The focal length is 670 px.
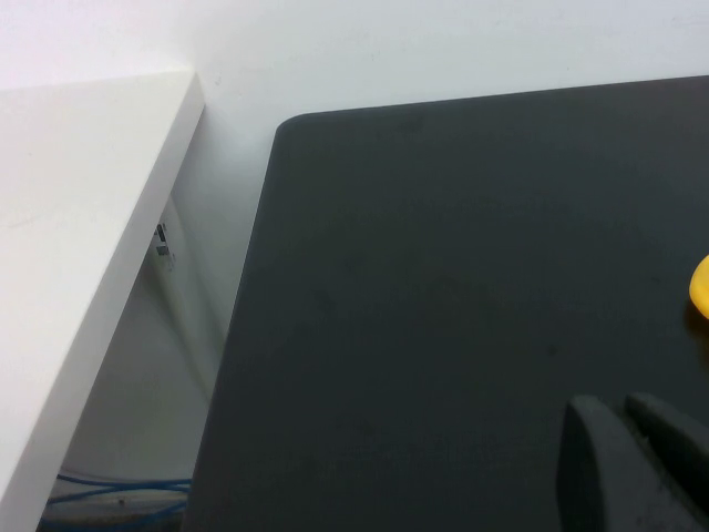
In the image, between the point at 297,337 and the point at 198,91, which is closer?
the point at 297,337

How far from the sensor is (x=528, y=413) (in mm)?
397

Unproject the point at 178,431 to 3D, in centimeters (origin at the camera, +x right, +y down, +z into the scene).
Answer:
(-28.1, 25.2, 107.1)

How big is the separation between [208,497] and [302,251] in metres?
0.221

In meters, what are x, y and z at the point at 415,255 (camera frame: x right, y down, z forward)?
(0.046, -0.013, 0.522)

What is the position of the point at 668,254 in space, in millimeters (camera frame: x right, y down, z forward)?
(224, -13, 489)

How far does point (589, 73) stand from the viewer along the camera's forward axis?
688 mm

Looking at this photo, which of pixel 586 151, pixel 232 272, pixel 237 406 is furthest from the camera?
pixel 232 272

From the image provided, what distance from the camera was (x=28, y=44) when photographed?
0.705 m

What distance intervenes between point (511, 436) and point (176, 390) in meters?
0.717

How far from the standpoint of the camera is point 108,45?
2.299 ft

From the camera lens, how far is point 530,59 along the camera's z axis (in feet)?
2.235

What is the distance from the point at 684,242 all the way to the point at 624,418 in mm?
441

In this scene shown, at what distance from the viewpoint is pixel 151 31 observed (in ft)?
2.255

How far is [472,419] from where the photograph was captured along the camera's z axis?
0.399 meters

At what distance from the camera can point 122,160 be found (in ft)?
1.969

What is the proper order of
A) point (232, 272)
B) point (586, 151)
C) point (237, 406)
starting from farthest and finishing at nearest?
point (232, 272)
point (586, 151)
point (237, 406)

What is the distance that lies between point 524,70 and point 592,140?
0.117 m

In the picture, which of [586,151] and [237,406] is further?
[586,151]

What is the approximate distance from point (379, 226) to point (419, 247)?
0.149ft

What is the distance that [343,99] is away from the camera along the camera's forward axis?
0.720 m

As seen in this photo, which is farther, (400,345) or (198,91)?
(198,91)

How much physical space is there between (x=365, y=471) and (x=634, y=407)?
0.288m
